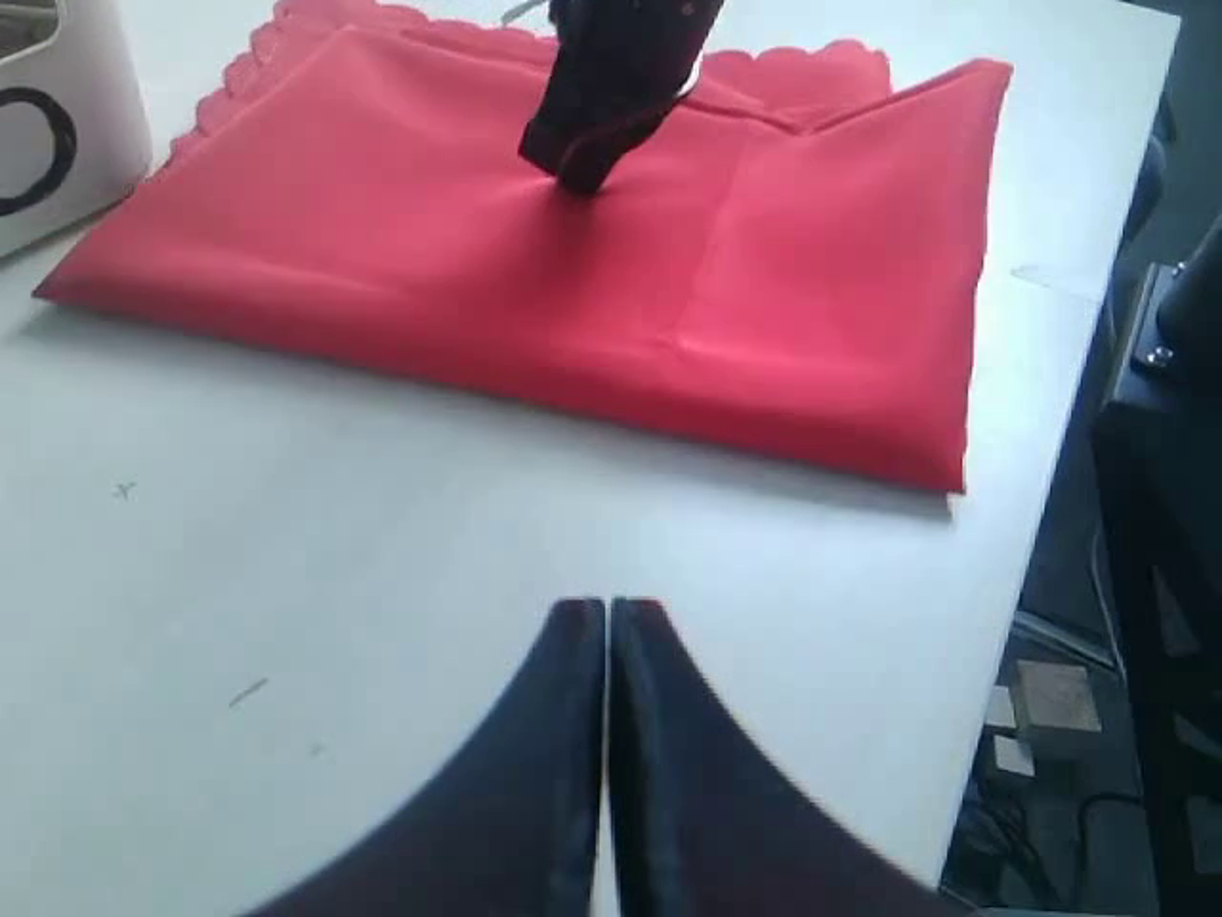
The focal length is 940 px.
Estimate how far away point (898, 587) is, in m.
0.352
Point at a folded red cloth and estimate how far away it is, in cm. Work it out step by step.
Position in the image: (476, 266)
Opposite edges: (164, 165), (977, 278)
Apparent size = √((977 - 164)² + (278 - 165)²) = 821 px
True size ≈ 40.0 cm
Depth = focal length · true size / apparent size = 940 · 40.0 / 821 = 45.8 cm
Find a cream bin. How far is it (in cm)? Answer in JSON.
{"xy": [58, 115], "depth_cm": 43.5}
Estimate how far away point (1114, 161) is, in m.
0.565
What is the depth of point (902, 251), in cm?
45.9
